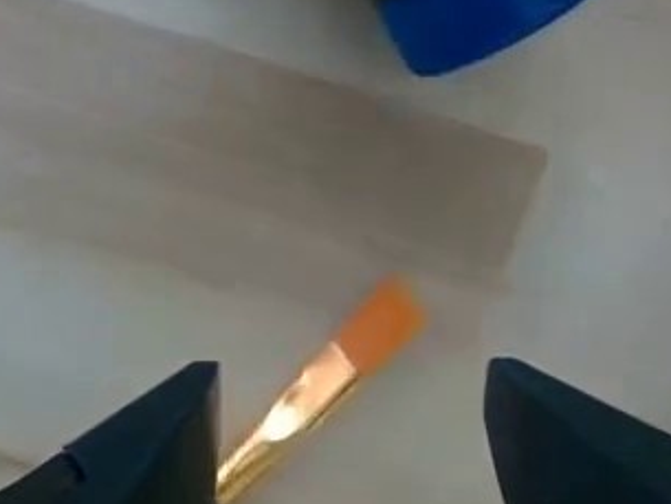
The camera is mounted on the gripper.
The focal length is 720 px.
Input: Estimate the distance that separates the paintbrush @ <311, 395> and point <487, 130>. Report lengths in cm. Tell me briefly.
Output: Straight line: 6.4 cm.
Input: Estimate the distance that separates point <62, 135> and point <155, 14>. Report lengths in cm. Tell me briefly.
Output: Straight line: 2.8 cm.
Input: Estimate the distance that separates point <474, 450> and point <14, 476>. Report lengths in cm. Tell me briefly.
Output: Straight line: 10.0 cm.
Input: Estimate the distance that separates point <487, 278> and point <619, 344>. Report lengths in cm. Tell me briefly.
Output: Straight line: 3.3 cm.
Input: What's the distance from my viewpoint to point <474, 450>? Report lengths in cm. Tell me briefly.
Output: Estimated at 15.7 cm.
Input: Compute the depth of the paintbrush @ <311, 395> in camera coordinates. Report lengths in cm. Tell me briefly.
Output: The depth is 14.9 cm.
